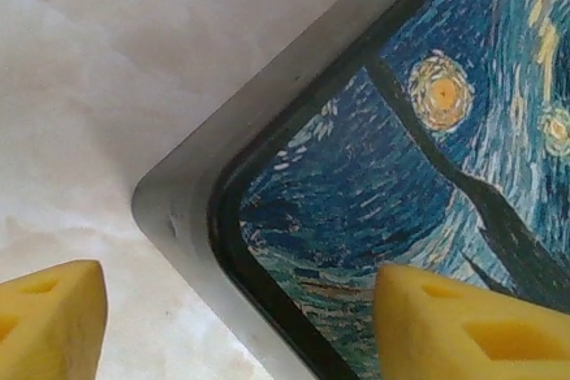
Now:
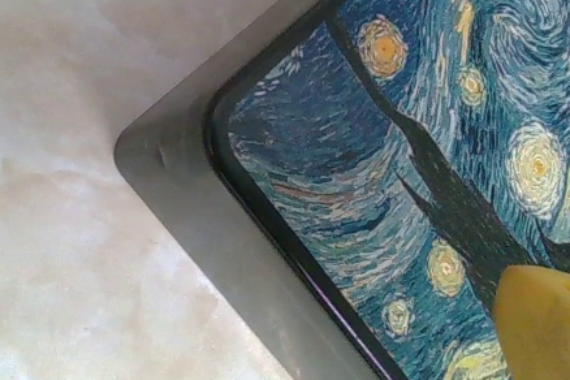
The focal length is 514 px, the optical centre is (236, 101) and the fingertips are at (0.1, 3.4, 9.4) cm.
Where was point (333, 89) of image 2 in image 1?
[378, 152]
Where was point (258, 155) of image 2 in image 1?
[280, 247]
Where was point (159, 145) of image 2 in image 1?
[170, 215]
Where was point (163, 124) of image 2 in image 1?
[174, 189]
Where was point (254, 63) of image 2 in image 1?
[272, 127]
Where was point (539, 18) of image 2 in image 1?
out of view
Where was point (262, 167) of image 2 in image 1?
[285, 262]
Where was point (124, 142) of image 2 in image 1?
[140, 195]
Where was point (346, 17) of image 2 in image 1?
[393, 57]
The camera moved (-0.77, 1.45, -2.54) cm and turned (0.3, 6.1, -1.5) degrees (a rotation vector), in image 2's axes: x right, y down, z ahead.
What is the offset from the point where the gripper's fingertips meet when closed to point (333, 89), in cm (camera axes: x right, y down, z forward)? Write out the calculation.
Same point in image 1: (378, 152)
Lens distortion: small
With the camera's turn undone = (378, 152) rotated by (-0.3, -6.1, 1.5) degrees = (319, 156)
Shift in y = 156 - 89 = 67 px
Pixels from centre = 156 - 101 = 55 px
Depth = (focal length * move down - pixels from centre * move ahead) / shift = (514 * 1.45 - 55 * (-2.54)) / 67 = (745.3 - (-139.7)) / 67 = 885 / 67 = 13.2 cm
Right of the camera = (x - centre x) * depth / focal length = (333 - 236) * 13.2 / 514 = 2.5 cm
Down from the camera = (y - centre y) * depth / focal length = (89 - 101) * 13.2 / 514 = -0.3 cm
Offset = (right, down, depth) - fingertips = (2.5, -0.3, 13.2) - (0.1, 3.4, 9.4) = (2.4, -3.7, 3.8) cm
Between the fingers? no
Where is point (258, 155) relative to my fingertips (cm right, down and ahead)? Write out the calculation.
Same point in image 1: (280, 247)
Lens distortion: small
With the camera's turn undone = (280, 247) rotated by (-0.3, -6.1, 1.5) degrees = (221, 250)
Shift in y = 250 - 155 = 95 px
Pixels from centre = 250 - 101 = 149 px
Depth = (focal length * move down - pixels from centre * move ahead) / shift = (514 * 1.45 - 149 * (-2.54)) / 95 = (745.3 - (-378.46)) / 95 = 1123.76 / 95 = 11.8 cm
Right of the camera = (x - centre x) * depth / focal length = (258 - 236) * 11.8 / 514 = 0.5 cm
Down from the camera = (y - centre y) * depth / focal length = (155 - 101) * 11.8 / 514 = 1.2 cm
Offset = (right, down, depth) - fingertips = (0.5, 1.2, 11.8) - (0.1, 3.4, 9.4) = (0.4, -2.2, 2.4) cm
Between the fingers? no
